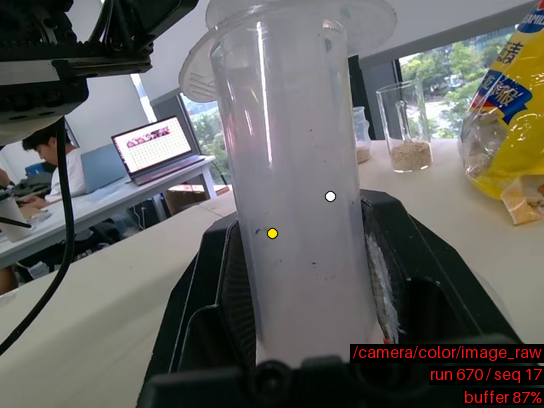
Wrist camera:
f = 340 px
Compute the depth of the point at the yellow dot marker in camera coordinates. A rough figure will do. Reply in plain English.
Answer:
Around 0.08 metres.
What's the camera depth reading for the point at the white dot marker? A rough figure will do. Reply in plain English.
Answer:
0.08 metres, roughly.
